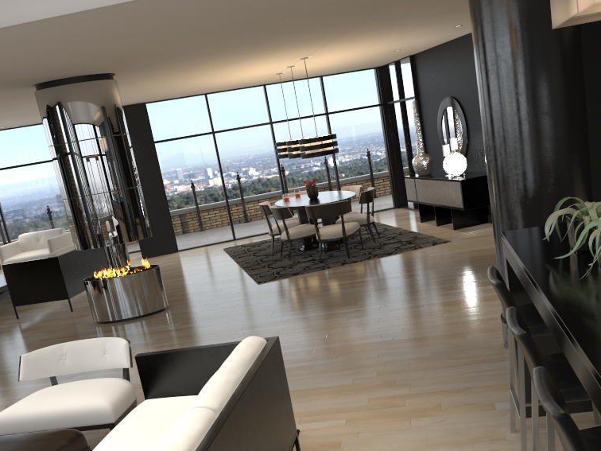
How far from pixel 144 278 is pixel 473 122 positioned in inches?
214

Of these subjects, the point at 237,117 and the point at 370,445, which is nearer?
the point at 370,445

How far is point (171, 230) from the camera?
522 inches

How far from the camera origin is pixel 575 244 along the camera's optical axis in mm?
3037

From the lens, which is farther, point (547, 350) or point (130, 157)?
point (130, 157)

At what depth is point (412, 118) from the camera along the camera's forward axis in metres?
12.8

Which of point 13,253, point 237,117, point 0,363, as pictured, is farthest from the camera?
point 237,117

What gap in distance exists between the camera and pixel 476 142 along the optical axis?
34.8 ft

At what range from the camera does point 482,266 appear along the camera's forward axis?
7.83m

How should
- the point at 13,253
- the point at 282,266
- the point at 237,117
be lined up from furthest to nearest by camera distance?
the point at 237,117 → the point at 13,253 → the point at 282,266

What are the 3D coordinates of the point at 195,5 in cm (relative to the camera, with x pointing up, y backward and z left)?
(151, -513, 72)

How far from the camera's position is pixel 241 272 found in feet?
33.1

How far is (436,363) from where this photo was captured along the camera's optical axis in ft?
16.4

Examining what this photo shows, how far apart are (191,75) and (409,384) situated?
6.36 metres

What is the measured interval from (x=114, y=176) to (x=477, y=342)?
463 centimetres

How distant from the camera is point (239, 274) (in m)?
9.98

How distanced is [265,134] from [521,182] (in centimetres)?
924

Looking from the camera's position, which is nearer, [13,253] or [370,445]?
[370,445]

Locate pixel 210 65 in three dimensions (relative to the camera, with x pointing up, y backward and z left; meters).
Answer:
(1.94, -8.95, 1.10)

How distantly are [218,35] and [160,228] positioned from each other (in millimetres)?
7035

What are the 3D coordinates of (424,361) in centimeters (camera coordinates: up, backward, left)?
(-100, -509, -92)

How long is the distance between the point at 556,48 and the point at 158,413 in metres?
3.37

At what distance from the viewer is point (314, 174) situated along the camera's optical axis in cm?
1384
